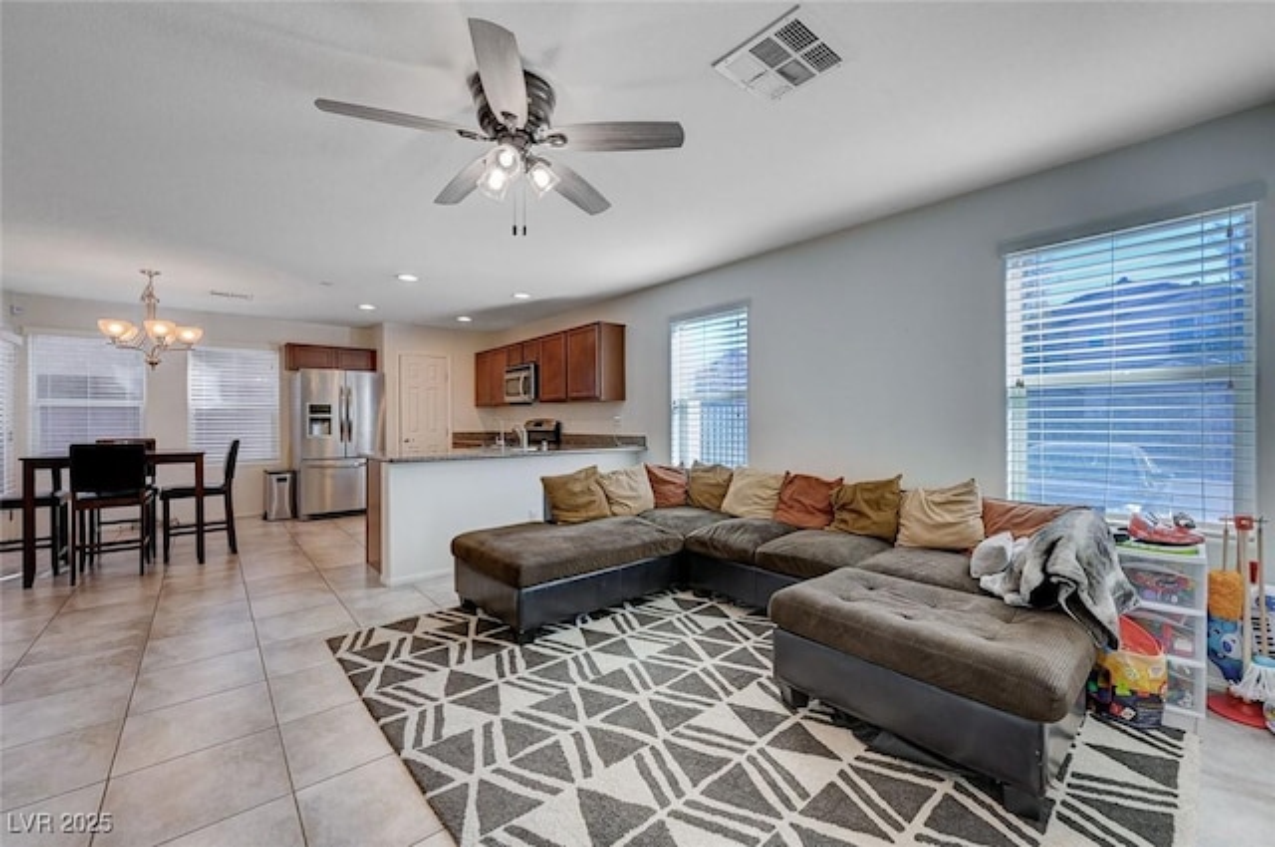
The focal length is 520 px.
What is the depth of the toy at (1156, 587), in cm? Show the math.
Edge pixels: (1127, 576), (1194, 584)
True span ≈ 29.2 cm
Apparent span = √((1194 - 1127)² + (584 - 576)²) = 67 px
Depth = focal length · true span / apparent span = 520 · 29.2 / 67 = 226.6 cm
